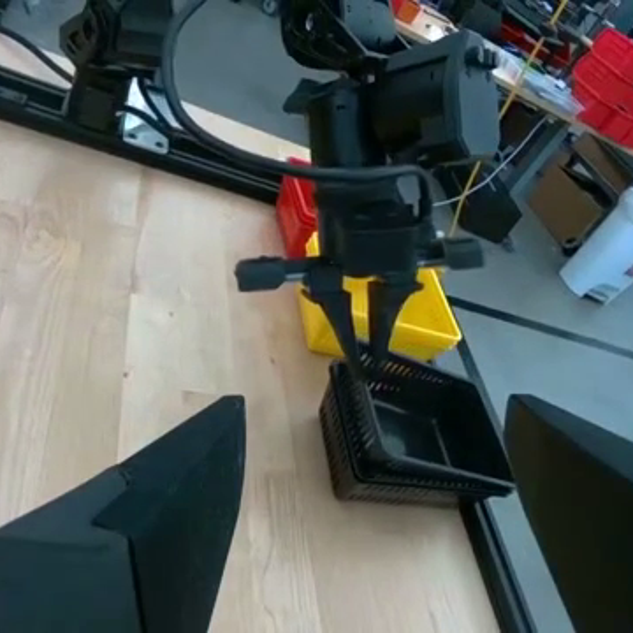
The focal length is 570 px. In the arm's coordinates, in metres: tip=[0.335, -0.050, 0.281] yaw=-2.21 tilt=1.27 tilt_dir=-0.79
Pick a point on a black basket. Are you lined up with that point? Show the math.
Black basket: at (410, 431)
Spot straight below the gripper: below the image
Error right in the image ≈ 0.212 m
Error up in the image ≈ 0.270 m
Image right, in the arm's axes = (cos(yaw), sin(yaw)) = (cos(-2.21), sin(-2.21)) = (-0.597, -0.803)
Image up, in the arm's axes = (-sin(yaw), cos(yaw)) = (0.803, -0.597)
Move = error right × image right + error up × image up = 0.212 × (-0.597, -0.803) + 0.270 × (0.803, -0.597) = (0.090, -0.331) m
Goal = tip + move = (0.335, -0.050) + (0.090, -0.331) = (0.425, -0.381) m
Distance to move = √(0.090² + (-0.331)²) = 0.343 m
Lined up (within 0.02 m)? 0.343 ≥ 0.02, so no
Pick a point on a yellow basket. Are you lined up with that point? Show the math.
Yellow basket: at (426, 333)
Spot straight below the gripper: below the image
Error right in the image ≈ 0.199 m
Error up in the image ≈ 0.339 m
Image right, in the arm's axes = (cos(yaw), sin(yaw)) = (cos(-2.21), sin(-2.21)) = (-0.597, -0.803)
Image up, in the arm's axes = (-sin(yaw), cos(yaw)) = (0.803, -0.597)
Move = error right × image right + error up × image up = 0.199 × (-0.597, -0.803) + 0.339 × (0.803, -0.597) = (0.153, -0.362) m
Goal = tip + move = (0.335, -0.050) + (0.153, -0.362) = (0.488, -0.412) m
Distance to move = √(0.153² + (-0.362)²) = 0.393 m
Lined up (within 0.02 m)? 0.393 ≥ 0.02, so no
